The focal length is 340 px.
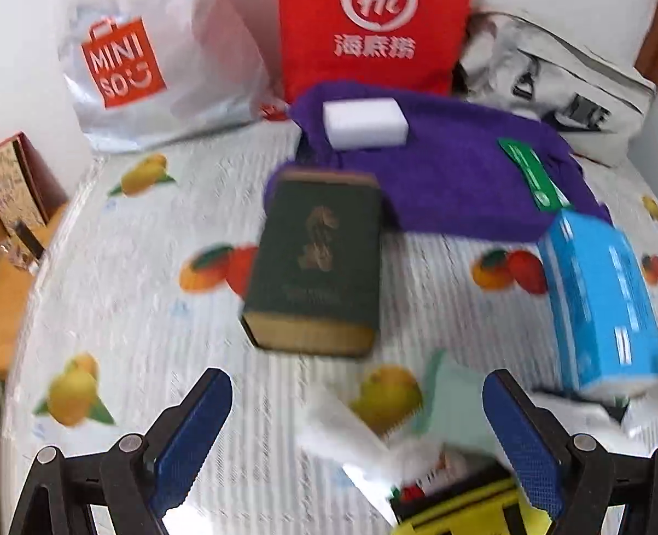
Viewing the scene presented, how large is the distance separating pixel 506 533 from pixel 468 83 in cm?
52.1

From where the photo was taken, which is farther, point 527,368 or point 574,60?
point 574,60

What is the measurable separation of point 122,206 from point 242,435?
26.7cm

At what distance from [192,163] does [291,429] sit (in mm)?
294

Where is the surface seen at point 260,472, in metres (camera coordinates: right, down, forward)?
(-0.046, 0.129, 0.182)

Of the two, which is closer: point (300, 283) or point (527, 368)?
point (300, 283)

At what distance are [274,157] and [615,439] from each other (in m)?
0.39

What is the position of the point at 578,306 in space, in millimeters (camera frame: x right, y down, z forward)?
(192, 28, 206)

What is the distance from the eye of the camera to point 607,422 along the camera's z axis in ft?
0.49

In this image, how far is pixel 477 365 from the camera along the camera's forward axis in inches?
8.84

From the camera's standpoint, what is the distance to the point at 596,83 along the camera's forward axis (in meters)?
0.31

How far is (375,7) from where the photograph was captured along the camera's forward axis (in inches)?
11.79

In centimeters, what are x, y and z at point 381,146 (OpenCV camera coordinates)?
(5.5, -13.1, 34.5)

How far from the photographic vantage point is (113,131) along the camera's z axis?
327 millimetres

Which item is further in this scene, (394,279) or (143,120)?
(143,120)

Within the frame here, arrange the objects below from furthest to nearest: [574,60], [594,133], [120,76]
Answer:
[594,133] > [574,60] > [120,76]

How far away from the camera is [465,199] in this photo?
308mm

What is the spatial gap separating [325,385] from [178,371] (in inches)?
4.23

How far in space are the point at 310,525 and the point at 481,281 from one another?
23.1cm

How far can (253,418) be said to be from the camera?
0.667 ft

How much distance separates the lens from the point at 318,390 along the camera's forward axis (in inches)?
8.47

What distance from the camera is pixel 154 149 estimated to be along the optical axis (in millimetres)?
362

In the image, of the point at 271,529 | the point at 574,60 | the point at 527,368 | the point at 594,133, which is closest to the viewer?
the point at 271,529
